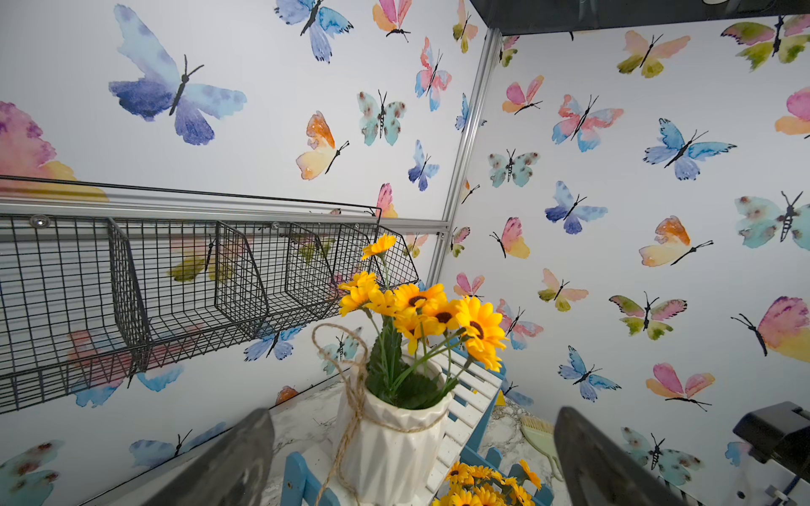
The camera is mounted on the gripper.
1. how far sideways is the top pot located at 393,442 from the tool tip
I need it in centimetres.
1.1 cm left
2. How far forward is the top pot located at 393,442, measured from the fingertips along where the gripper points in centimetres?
6.5 cm
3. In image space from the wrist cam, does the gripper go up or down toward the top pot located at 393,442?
down
